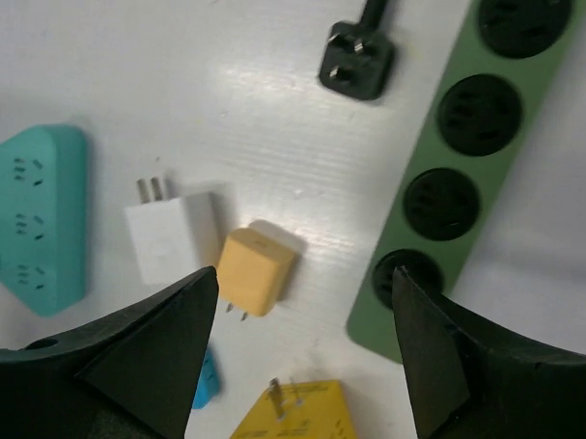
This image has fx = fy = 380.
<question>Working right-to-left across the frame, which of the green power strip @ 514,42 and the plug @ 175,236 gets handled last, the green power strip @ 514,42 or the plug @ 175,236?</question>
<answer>the plug</answer>
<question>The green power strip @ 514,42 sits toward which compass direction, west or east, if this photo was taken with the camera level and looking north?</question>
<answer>east</answer>
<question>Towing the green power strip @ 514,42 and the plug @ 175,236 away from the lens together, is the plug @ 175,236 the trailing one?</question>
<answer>no</answer>
